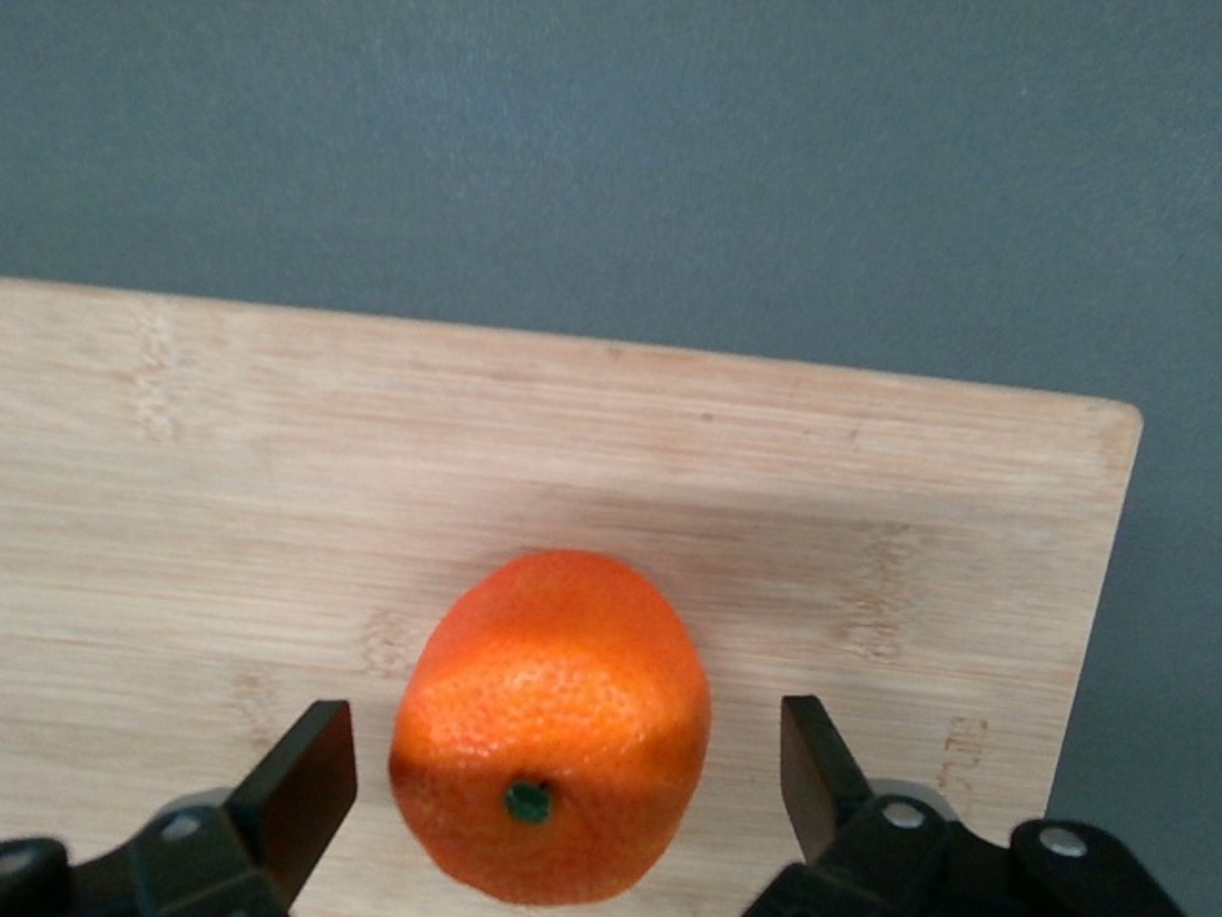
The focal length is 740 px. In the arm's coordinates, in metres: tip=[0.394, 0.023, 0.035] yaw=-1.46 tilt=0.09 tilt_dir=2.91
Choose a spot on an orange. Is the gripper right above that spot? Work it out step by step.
Orange: pixel (548, 746)
Going straight down, the gripper lands at: (570, 746)
Offset right in the image ≈ 0.000 m
Offset up in the image ≈ 0.018 m
Image right, in the arm's axes = (cos(yaw), sin(yaw)) = (cos(-1.46), sin(-1.46)) = (0.111, -0.994)
Image up, in the arm's axes = (-sin(yaw), cos(yaw)) = (0.994, 0.111)
Move = offset right * image right + offset up * image up = 0.000 * (0.111, -0.994) + 0.018 * (0.994, 0.111) = (0.018, 0.002) m
Target = tip + move = (0.394, 0.023) + (0.018, 0.002) = (0.412, 0.025) m
Length of the move = sqrt(0.018^2 + 0.002^2) = 0.018 m
Lined up (within 0.02 m)? 0.018 < 0.02, so yes
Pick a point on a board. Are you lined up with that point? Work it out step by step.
Board: pixel (252, 495)
Going straight down, the gripper lands at: (570, 746)
Offset right in the image ≈ -0.080 m
Offset up in the image ≈ 0.052 m
Image right, in the arm's axes = (cos(yaw), sin(yaw)) = (cos(-1.46), sin(-1.46)) = (0.111, -0.994)
Image up, in the arm's axes = (-sin(yaw), cos(yaw)) = (0.994, 0.111)
Move = offset right * image right + offset up * image up = -0.080 * (0.111, -0.994) + 0.052 * (0.994, 0.111) = (0.043, 0.085) m
Target = tip + move = (0.394, 0.023) + (0.043, 0.085) = (0.437, 0.108) m
Length of the move = sqrt(0.043^2 + 0.085^2) = 0.095 m
Lined up (within 0.02 m)? 0.095 >= 0.02, so no
